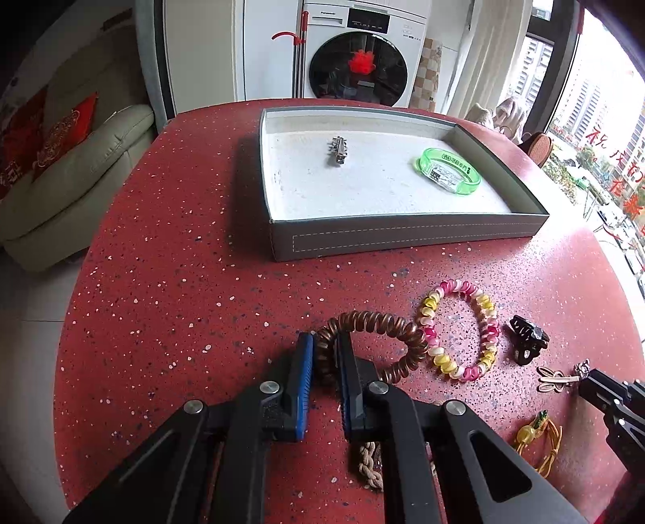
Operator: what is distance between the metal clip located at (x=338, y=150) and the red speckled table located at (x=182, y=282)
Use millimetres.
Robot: about 192 millimeters
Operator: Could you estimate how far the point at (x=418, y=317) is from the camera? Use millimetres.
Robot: about 150 millimeters
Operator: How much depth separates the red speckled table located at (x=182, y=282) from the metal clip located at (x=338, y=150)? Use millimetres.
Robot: about 83 millimeters
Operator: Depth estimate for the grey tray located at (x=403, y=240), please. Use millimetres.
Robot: about 171 millimeters
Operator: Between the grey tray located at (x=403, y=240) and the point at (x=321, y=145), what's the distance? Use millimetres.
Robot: about 160 millimeters
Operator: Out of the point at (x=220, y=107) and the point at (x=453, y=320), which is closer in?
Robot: the point at (x=453, y=320)
